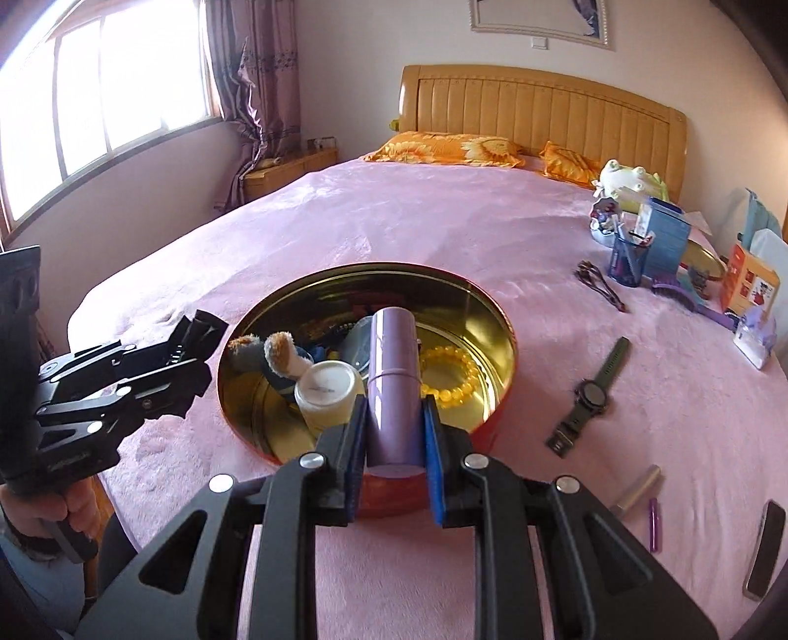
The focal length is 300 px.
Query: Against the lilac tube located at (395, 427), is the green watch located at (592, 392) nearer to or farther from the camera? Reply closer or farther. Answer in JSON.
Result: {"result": "farther"}
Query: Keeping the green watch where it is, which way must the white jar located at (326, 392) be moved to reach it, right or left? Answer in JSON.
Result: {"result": "right"}
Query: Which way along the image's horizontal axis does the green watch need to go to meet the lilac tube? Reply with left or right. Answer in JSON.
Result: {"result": "left"}
